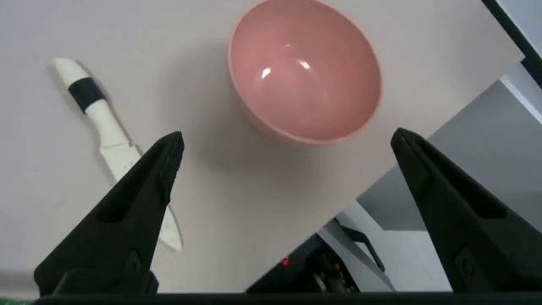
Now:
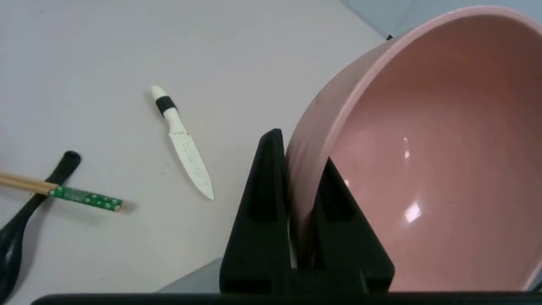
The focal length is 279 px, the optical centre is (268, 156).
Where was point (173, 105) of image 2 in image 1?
[100, 94]
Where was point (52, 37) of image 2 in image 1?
out of view
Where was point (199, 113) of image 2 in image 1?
[144, 98]
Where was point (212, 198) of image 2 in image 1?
[178, 248]
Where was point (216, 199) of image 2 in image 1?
[183, 248]
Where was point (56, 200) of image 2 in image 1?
out of view
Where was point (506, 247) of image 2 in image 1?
out of view
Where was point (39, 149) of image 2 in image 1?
out of view
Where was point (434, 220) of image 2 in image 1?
out of view
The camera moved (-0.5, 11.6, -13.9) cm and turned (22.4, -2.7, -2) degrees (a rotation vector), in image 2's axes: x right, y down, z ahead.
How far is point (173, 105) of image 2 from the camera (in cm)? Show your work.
In image 1: (100, 94)
Lens distortion: small
Without the rotation = (100, 94) rotated by (-22.4, 2.7, 2) degrees = (120, 199)
Disparity in y = 199 - 105 = 94 px
Pixels from centre = 199 - 156 = 43 px
Depth = (focal length * move down - pixels from centre * move ahead) / disparity = (279 * 11.6 - 43 * (-13.9)) / 94 = (3236.4 - (-597.7)) / 94 = 3834.1 / 94 = 40.8 cm
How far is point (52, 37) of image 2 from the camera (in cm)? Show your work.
In image 1: out of view, so can't triangulate
Depth by eye: about 46.1 cm
